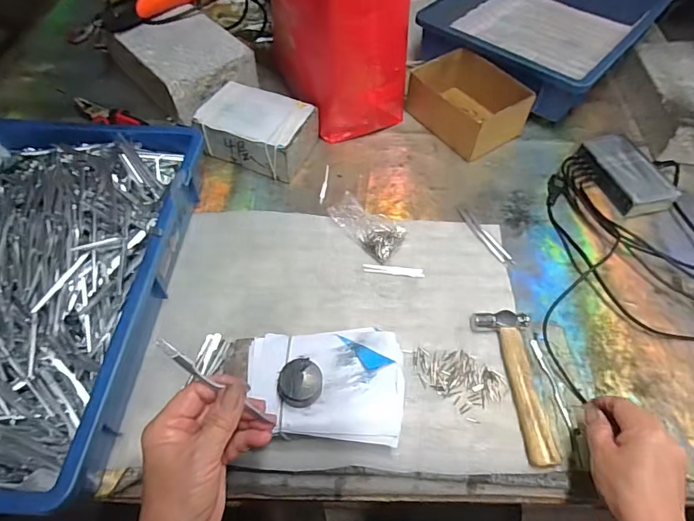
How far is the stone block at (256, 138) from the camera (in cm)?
62.0
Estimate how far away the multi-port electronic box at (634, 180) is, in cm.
60.5
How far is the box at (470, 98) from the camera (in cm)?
65.5
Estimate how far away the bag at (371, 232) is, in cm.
53.9
